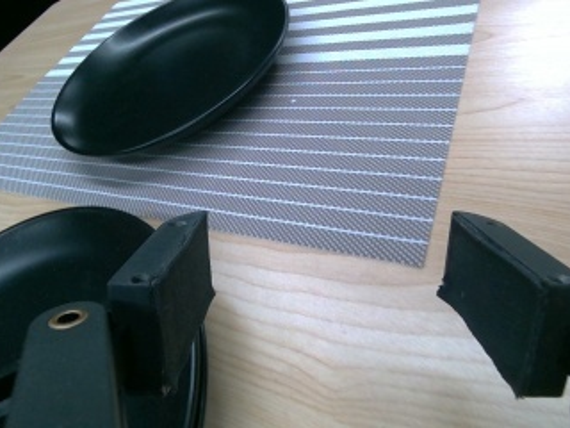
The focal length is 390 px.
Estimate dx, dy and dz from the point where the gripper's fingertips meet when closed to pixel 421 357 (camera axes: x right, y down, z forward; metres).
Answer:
(0.042, 0.051, 0.040)

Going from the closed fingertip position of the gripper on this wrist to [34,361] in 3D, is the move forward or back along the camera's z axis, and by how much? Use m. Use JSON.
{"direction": "back", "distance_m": 0.055}

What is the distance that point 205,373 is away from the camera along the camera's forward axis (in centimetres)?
14.6

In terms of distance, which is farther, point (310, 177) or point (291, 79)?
point (291, 79)

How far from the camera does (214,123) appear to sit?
287mm

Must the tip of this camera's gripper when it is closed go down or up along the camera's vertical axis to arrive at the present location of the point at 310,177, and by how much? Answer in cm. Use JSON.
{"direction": "up", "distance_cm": 2.8}

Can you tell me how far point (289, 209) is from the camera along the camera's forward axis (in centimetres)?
21.7

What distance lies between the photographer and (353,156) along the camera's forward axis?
0.733 feet

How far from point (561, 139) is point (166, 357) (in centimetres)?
20.3

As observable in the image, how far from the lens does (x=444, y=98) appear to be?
224mm

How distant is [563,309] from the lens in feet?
0.214

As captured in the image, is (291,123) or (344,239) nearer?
(344,239)

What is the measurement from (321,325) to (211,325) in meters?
0.057

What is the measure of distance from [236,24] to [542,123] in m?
0.261

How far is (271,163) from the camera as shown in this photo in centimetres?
24.3

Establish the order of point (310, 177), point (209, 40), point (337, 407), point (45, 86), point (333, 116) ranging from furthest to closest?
1. point (45, 86)
2. point (209, 40)
3. point (333, 116)
4. point (310, 177)
5. point (337, 407)

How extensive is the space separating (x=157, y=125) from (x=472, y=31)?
0.231m

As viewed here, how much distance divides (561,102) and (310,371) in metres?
0.186

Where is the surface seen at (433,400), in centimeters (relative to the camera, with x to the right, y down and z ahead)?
(5.6, 7.0, 14.2)

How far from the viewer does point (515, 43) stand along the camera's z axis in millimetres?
231

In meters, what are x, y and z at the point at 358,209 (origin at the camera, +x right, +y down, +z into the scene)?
(0.039, -0.002, 0.201)

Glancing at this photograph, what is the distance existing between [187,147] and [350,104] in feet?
0.390

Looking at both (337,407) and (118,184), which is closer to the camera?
(337,407)

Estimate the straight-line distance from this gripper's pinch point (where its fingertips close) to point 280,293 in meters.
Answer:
0.085

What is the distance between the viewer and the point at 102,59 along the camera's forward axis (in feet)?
1.200

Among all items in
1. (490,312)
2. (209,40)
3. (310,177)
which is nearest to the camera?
(490,312)

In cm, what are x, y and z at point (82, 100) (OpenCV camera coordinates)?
(-17.5, -9.8, 33.9)
